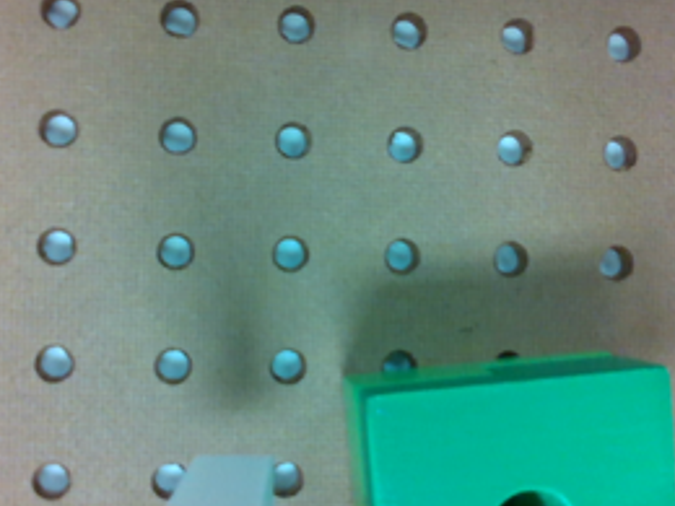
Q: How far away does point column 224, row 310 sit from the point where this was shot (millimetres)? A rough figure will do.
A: 176
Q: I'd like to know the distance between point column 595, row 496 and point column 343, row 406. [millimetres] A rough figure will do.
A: 55
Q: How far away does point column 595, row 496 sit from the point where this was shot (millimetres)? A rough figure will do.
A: 155
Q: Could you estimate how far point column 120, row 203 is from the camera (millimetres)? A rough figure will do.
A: 173
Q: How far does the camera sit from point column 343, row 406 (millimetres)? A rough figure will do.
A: 179
